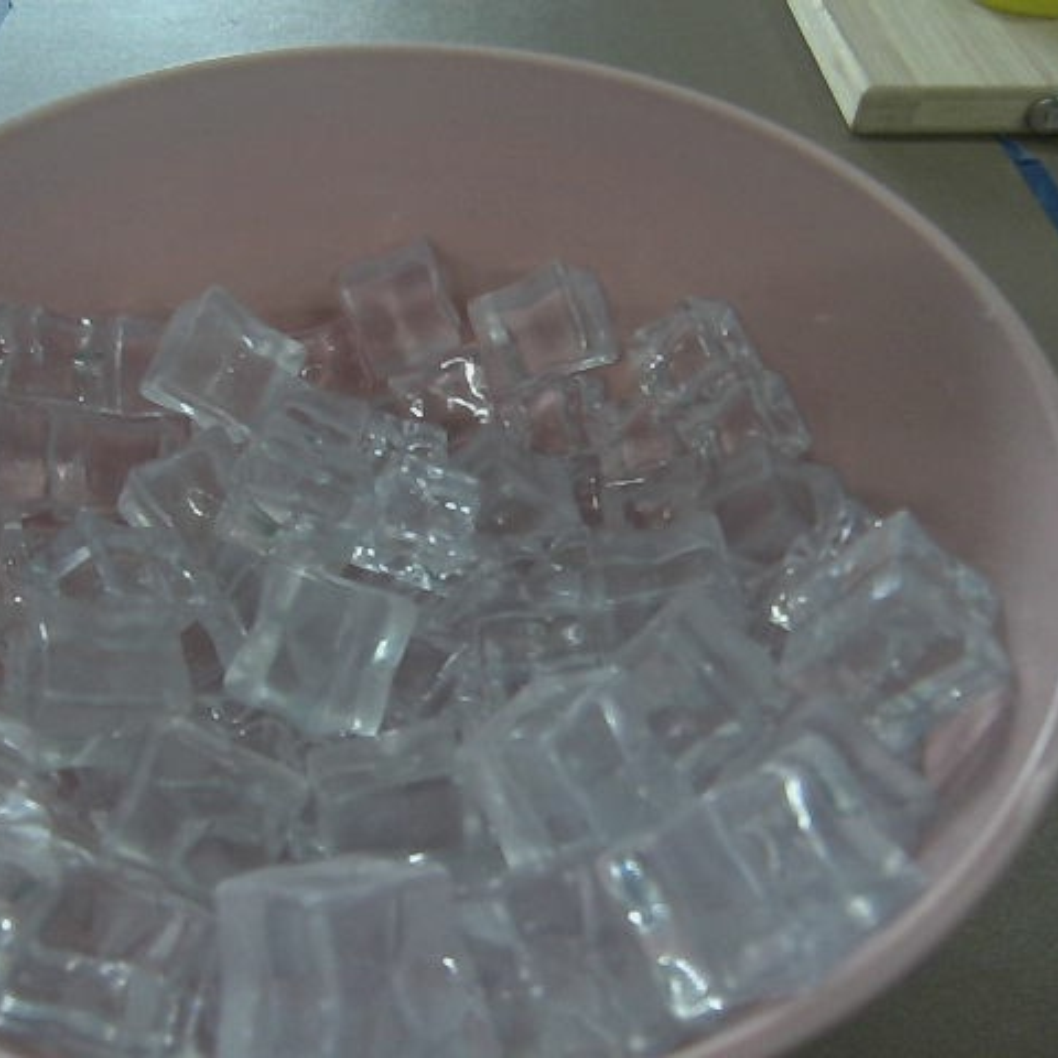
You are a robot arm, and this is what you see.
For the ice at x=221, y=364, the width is 0.024 metres.
